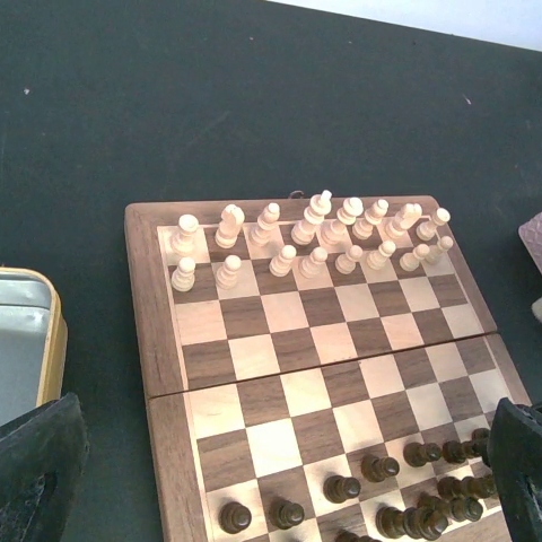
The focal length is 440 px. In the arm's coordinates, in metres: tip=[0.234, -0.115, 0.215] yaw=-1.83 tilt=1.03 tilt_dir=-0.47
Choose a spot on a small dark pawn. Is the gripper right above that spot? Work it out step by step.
Small dark pawn: pixel (235, 516)
Going straight down, the gripper lands at: (181, 495)
Error right in the image ≈ 0.026 m
Error up in the image ≈ -0.011 m
Image right, in the arm's axes = (cos(yaw), sin(yaw)) = (cos(-1.83), sin(-1.83)) = (-0.256, -0.967)
Image up, in the arm's axes = (-sin(yaw), cos(yaw)) = (0.967, -0.256)
Move = error right × image right + error up × image up = 0.026 × (-0.256, -0.967) + (-0.011) × (0.967, -0.256) = (-0.017, -0.022) m
Goal = tip + move = (0.234, -0.115) + (-0.017, -0.022) = (0.217, -0.137) m
Length of the move = √((-0.017)² + (-0.022)²) = 0.028 m
Lined up (within 0.02 m)? 0.028 ≥ 0.02, so no
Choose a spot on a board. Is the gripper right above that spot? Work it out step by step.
Board: pixel (251, 443)
Going straight down, the gripper lands at: (181, 495)
Error right in the image ≈ 0.038 m
Error up in the image ≈ 0.031 m
Image right, in the arm's axes = (cos(yaw), sin(yaw)) = (cos(-1.83), sin(-1.83)) = (-0.256, -0.967)
Image up, in the arm's axes = (-sin(yaw), cos(yaw)) = (0.967, -0.256)
Move = error right × image right + error up × image up = 0.038 × (-0.256, -0.967) + 0.031 × (0.967, -0.256) = (0.020, -0.045) m
Goal = tip + move = (0.234, -0.115) + (0.020, -0.045) = (0.254, -0.160) m
Length of the move = √(0.020² + (-0.045)²) = 0.049 m
Lined up (within 0.02 m)? 0.049 ≥ 0.02, so no
